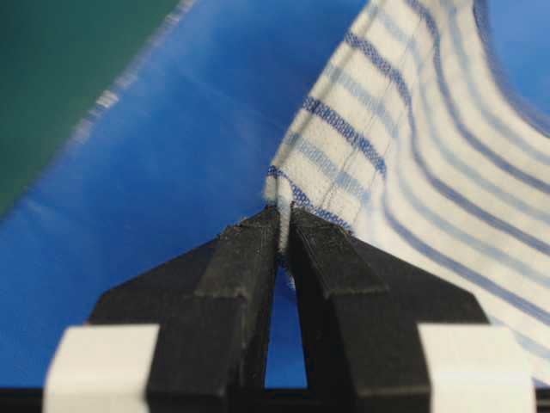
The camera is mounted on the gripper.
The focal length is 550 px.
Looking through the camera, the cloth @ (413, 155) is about 0.22 m away.
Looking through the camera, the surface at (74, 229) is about 0.22 m away.
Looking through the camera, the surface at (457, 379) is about 0.07 m away.
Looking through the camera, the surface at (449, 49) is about 0.23 m away.
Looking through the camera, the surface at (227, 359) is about 0.08 m away.
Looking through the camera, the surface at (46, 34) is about 0.25 m away.
